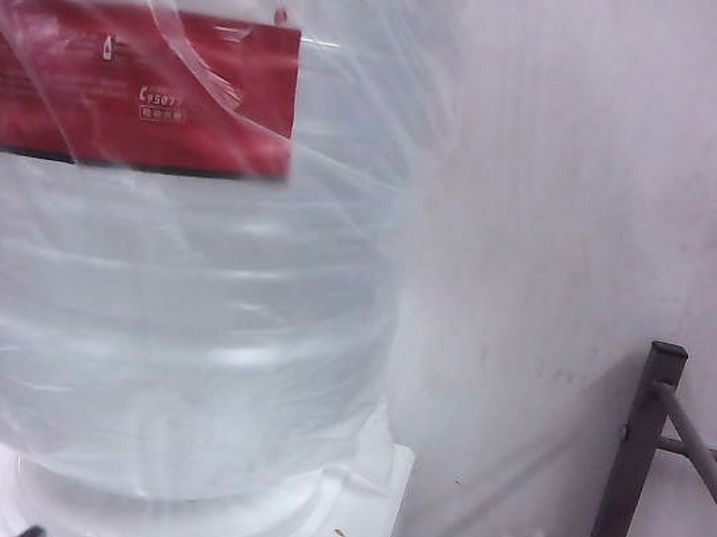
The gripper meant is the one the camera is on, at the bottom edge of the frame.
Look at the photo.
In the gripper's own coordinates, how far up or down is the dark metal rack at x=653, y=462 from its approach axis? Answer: 24.4 cm down
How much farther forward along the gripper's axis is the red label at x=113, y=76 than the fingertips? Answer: about 15.7 cm
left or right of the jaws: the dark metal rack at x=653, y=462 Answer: right
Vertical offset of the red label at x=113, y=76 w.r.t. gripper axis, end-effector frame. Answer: 3.9 cm up
